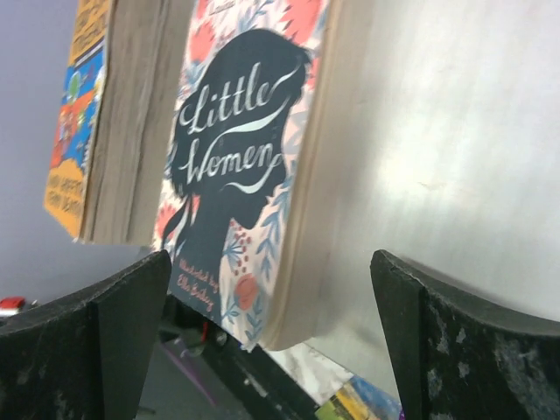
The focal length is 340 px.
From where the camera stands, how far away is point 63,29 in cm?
59.9

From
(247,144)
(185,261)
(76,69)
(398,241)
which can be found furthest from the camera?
(76,69)

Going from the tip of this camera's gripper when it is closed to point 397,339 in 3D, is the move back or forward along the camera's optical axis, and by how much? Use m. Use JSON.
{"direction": "back", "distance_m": 0.035}

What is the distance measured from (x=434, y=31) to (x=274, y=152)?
9.1 centimetres

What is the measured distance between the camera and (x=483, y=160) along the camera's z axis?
137 millimetres

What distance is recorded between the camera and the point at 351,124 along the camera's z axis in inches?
6.93

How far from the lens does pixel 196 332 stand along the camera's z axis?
742 millimetres

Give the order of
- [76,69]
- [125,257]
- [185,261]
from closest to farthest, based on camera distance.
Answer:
[185,261]
[76,69]
[125,257]

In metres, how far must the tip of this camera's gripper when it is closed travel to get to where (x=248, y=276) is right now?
0.03

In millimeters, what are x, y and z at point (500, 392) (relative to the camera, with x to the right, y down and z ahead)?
(40, 33, 62)

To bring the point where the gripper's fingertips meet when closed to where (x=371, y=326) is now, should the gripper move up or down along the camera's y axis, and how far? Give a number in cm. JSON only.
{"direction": "down", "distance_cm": 3.4}

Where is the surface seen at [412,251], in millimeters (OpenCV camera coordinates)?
(57, 17, 151)

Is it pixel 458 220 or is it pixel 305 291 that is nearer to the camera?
pixel 458 220

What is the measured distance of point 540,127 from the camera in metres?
0.13

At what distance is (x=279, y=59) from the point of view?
0.17 meters

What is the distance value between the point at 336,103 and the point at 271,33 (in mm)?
50

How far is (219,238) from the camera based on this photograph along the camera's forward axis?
7.49 inches

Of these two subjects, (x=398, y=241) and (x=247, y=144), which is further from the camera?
(x=247, y=144)

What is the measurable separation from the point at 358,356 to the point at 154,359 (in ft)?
2.75

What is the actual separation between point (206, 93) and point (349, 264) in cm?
13.5

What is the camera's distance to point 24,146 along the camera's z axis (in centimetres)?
63.4

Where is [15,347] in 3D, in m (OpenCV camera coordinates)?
(-0.050, 0.025, 0.064)

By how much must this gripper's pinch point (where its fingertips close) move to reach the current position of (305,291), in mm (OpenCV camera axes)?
(17, 20, 22)

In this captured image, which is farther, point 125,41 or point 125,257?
point 125,257

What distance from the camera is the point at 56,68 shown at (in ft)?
2.02

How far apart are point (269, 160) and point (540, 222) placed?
114 mm

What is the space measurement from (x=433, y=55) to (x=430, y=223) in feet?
0.25
